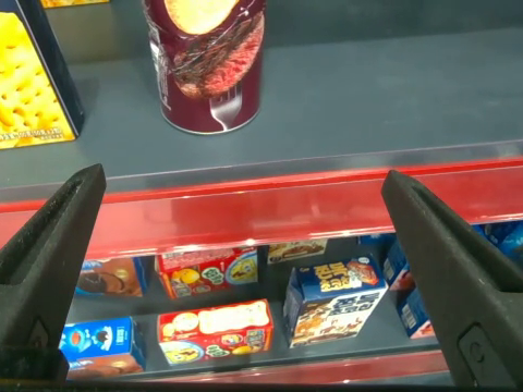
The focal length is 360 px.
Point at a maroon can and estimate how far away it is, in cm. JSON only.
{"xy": [207, 32], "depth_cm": 17.1}
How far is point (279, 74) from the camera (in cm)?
25.7
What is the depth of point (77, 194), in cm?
10.6
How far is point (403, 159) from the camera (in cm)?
19.9
